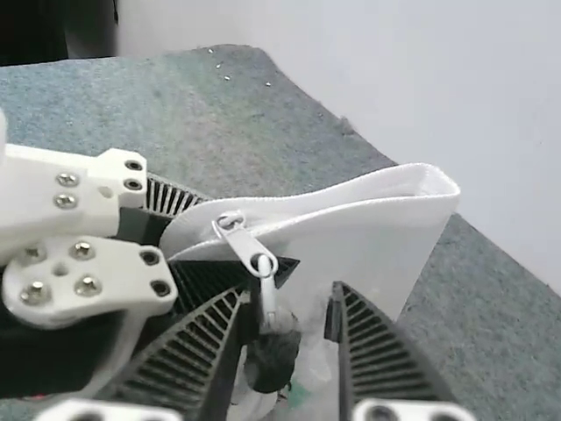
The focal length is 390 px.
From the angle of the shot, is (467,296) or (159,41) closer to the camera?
(467,296)

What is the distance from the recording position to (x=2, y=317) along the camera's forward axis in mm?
96

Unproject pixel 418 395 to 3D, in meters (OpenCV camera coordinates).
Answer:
(0.026, 0.038, 0.081)

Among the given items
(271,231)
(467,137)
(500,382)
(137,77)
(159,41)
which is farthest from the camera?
(159,41)

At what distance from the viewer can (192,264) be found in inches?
5.77

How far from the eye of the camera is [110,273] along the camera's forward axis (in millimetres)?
108

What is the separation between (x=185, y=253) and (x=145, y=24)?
43.35 inches

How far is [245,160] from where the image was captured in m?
0.51

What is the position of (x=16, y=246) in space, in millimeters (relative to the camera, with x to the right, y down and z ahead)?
(-69, 9, 99)

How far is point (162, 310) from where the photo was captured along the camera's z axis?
116 mm

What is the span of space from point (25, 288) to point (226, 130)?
1.533 feet

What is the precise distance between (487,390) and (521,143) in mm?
271

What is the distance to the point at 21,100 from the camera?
0.48m

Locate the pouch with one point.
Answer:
(368, 228)

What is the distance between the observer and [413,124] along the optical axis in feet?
1.80

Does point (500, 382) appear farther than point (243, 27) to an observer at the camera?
No

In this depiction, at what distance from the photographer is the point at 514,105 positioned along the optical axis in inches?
17.57

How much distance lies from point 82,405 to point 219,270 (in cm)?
7.9
